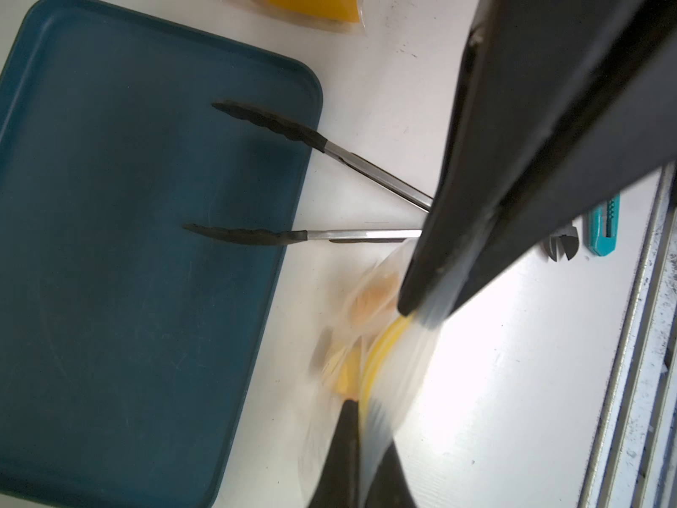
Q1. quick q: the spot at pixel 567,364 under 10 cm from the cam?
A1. Nope

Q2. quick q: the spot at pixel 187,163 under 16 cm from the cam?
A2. Nope

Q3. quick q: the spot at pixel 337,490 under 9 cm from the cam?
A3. Yep

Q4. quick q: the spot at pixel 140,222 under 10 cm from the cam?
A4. Nope

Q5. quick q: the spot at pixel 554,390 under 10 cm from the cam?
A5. Nope

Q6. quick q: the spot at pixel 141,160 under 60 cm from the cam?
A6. Yep

